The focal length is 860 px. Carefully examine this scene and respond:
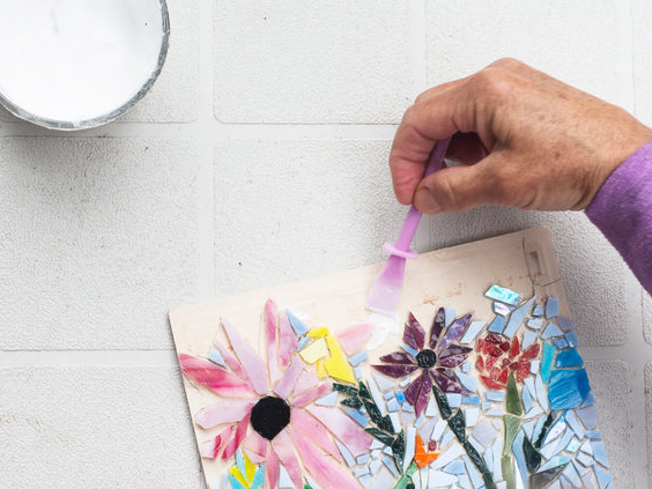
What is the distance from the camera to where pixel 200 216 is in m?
0.66

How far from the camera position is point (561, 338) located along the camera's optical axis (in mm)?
674

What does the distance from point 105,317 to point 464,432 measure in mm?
286

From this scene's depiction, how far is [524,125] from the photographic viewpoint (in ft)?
1.97

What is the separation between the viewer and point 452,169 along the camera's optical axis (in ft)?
2.05

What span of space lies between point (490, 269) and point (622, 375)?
5.3 inches

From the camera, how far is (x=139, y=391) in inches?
25.7

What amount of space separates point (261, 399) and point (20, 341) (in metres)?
0.19

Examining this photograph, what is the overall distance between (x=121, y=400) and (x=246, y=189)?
0.61 ft

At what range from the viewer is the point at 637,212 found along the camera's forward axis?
1.96 ft

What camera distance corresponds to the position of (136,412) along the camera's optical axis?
0.65 meters

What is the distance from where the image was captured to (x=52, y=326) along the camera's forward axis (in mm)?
648

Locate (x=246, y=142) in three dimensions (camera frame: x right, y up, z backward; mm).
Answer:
(-61, 79, -658)

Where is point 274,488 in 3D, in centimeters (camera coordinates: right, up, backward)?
(-4, -18, -65)

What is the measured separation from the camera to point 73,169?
0.65 m

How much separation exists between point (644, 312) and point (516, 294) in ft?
0.35

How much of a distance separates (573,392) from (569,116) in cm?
22

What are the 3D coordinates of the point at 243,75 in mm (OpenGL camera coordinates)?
(-64, 130, -655)
